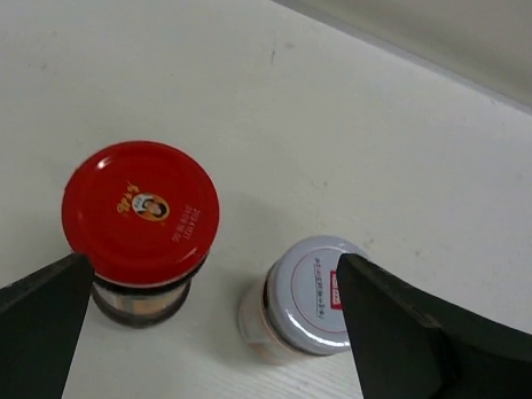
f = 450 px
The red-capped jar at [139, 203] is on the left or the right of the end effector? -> left
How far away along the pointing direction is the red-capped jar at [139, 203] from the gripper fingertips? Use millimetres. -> 41
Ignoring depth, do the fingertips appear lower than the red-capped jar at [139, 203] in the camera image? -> yes
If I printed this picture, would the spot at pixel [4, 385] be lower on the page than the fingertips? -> yes
